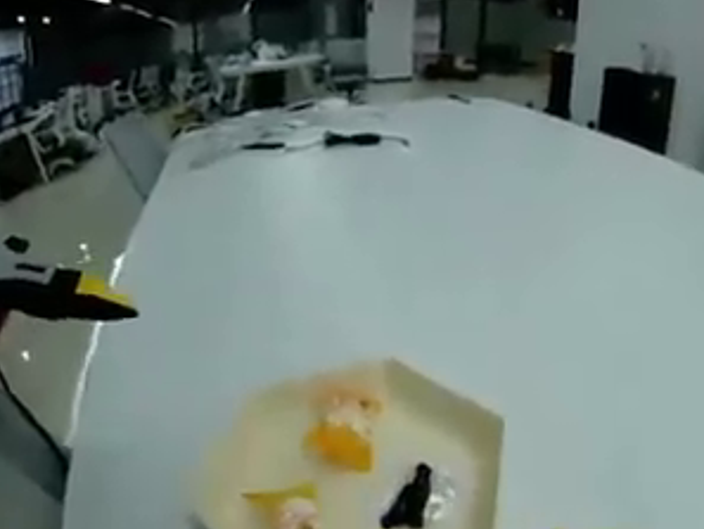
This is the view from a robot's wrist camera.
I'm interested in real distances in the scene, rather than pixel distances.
1. Determine the distance from the point at (596, 141) to the point at (517, 499).
Around 116.8 centimeters, point to point.
2. Determine the distance from the point at (600, 361) to the point at (124, 501).
Around 43.1 centimeters, point to point.
3. Determine the distance from the point at (631, 278) to the point at (565, 105).
Around 310.1 centimeters, point to point.
4. Distance from camera: which is greater, the point at (600, 361) or the point at (631, 278)?
the point at (631, 278)
5. Which is the closer of the two, the point at (517, 499) or the point at (532, 285)?
The point at (517, 499) is the nearer one.
6. Tell me which of the point at (124, 501) and the point at (565, 105) sits nearer to the lens.
the point at (124, 501)
7. Compute the depth of the point at (596, 141) in camera coordinates.
I'd estimate 120.8 centimeters.
